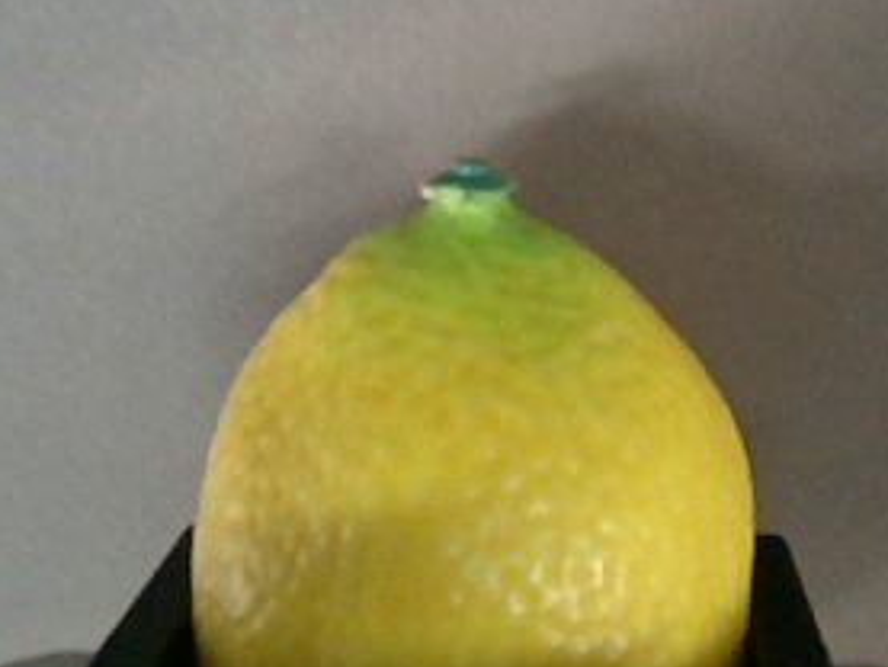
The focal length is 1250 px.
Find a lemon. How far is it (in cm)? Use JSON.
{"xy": [476, 527], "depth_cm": 11.5}
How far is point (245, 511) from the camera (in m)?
0.125
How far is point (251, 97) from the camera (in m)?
0.163
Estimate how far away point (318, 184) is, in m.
0.166
